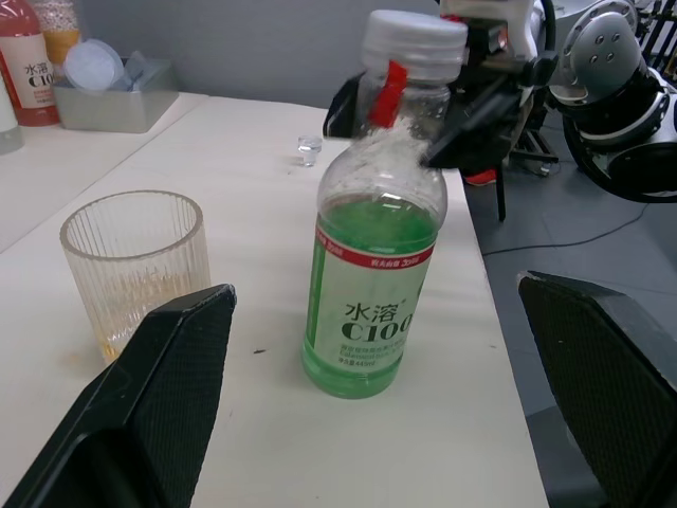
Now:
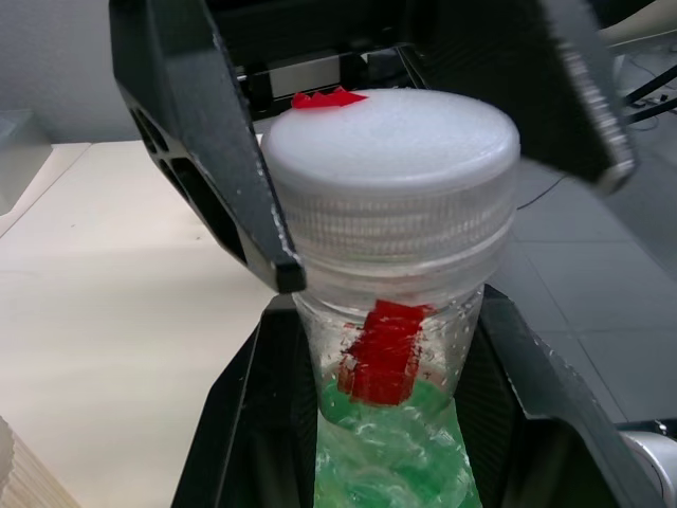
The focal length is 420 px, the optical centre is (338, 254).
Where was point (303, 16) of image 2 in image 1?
out of view
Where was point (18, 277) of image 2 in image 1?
[156, 174]
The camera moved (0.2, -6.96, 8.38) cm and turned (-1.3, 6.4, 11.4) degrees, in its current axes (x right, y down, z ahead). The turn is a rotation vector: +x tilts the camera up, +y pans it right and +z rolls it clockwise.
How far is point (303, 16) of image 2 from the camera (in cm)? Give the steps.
Same point in image 1: out of view, so can't triangulate
Depth by eye ≈ 8.4 cm
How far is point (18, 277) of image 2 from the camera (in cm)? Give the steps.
Same point in image 1: (156, 174)
Lens distortion: small
Corrected for the turn = (156, 174) rotated by (1.3, -6.4, -11.4) degrees = (82, 204)
Parallax in y = 204 - 277 = -73 px
Pixels from centre = 204 - 254 = -50 px
Depth = (focal length × move down - pixels from centre × move ahead) / parallax = (420 × (-6.96) - (-50) × 8.38) / (-73) = (-2923.2 - (-419)) / (-73) = -2504.2 / (-73) = 34.3 cm
